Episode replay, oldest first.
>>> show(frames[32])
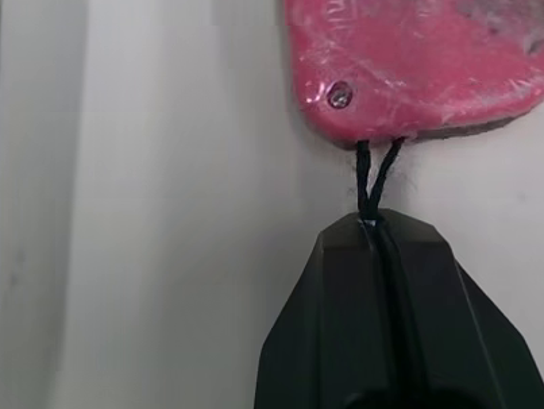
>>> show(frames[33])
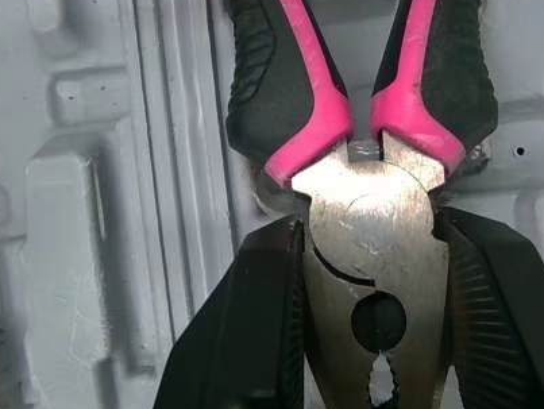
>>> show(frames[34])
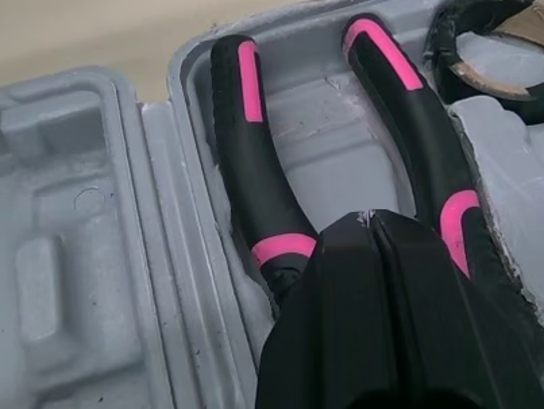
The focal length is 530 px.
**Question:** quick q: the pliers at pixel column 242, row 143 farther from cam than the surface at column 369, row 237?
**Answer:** yes

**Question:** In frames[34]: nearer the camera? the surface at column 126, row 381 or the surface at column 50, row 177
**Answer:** the surface at column 126, row 381

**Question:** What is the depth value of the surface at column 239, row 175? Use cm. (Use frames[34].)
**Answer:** 11.5 cm

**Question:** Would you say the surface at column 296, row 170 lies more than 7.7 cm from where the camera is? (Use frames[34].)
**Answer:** yes

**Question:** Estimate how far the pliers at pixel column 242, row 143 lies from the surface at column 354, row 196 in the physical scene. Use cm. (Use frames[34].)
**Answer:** 3.0 cm

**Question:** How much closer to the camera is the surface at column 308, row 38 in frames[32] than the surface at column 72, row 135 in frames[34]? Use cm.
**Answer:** 4.6 cm

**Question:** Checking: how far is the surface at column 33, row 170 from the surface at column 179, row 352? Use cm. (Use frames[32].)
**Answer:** 4.7 cm

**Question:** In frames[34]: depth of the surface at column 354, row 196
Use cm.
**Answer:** 12.8 cm

